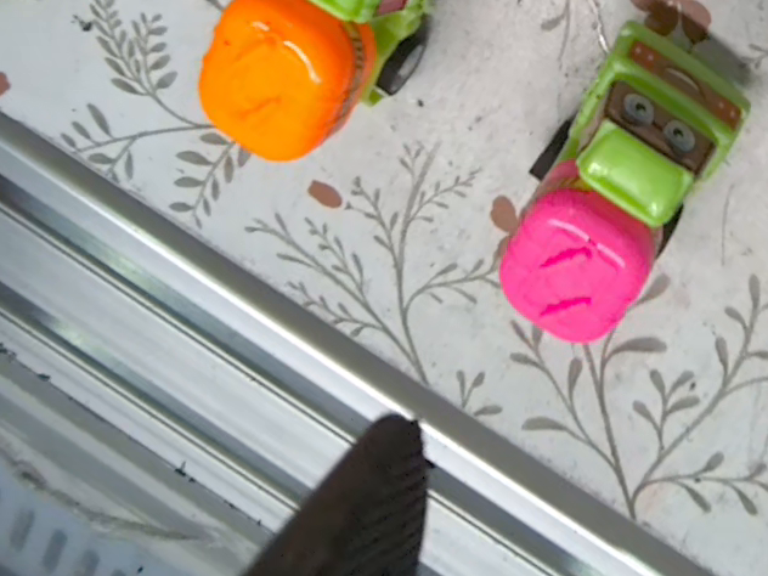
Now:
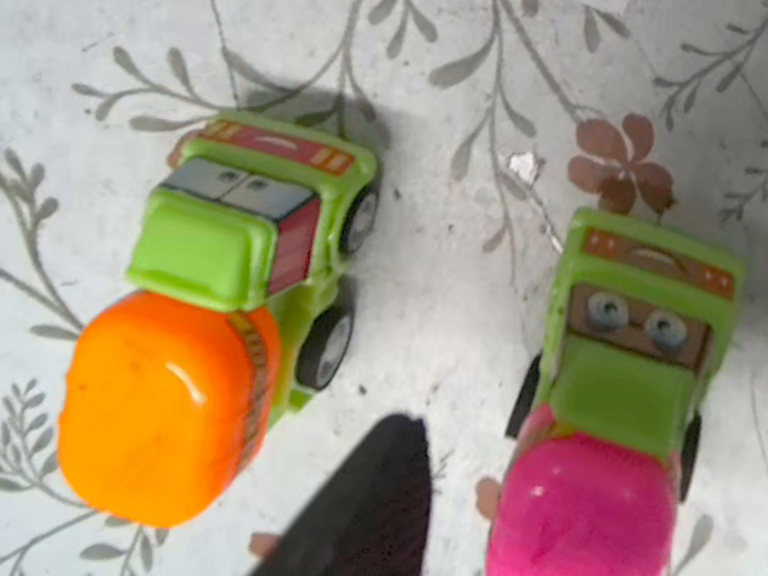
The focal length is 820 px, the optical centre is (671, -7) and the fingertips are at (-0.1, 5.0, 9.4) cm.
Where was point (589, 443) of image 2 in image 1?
[600, 200]
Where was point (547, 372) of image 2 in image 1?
[577, 138]
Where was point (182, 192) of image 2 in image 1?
out of view
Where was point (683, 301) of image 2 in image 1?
[697, 120]
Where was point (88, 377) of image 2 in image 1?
[231, 36]
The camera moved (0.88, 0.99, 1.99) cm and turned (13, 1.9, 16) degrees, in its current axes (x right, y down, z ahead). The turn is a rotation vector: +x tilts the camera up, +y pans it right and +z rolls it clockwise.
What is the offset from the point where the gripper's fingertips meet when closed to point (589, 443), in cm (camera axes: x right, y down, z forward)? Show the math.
Same point in image 1: (600, 200)
Lens distortion: small
With the camera's turn undone = (600, 200) rotated by (-13, -1.9, -16) degrees = (658, 429)
Parallax in x = 658 - 589 = 69 px
Pixels from centre = 658 - 671 = -13 px
Depth = (focal length × move right - pixels from centre × move ahead) / parallax = (820 × 0.88 - (-13) × 1.99) / 69 = (721.6 - (-25.87)) / 69 = 747.47 / 69 = 10.8 cm
Right of the camera ≈ -1.1 cm
Down from the camera ≈ 5.6 cm
From the fingertips = (right, down, depth) - fingertips = (-1.1, 5.6, 10.8) - (-0.1, 5.0, 9.4) = (-1.0, 0.6, 1.4) cm
Between the fingers? maybe
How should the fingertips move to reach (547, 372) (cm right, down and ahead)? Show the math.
Same point in image 1: (577, 138)
Lens distortion: small
With the camera's turn undone = (577, 138) rotated by (-13, -1.9, -16) degrees = (616, 367)
Parallax in x = 616 - 547 = 69 px
Pixels from centre = 616 - 671 = -55 px
Depth = (focal length × move right - pixels from centre × move ahead) / parallax = (820 × 0.88 - (-55) × 1.99) / 69 = (721.6 - (-109.45)) / 69 = 831.05 / 69 = 12.0 cm
Right of the camera ≈ -1.8 cm
Down from the camera ≈ 5.2 cm
From the fingertips = (right, down, depth) - fingertips = (-1.8, 5.2, 12.0) - (-0.1, 5.0, 9.4) = (-1.7, 0.2, 2.6) cm
Between the fingers? no
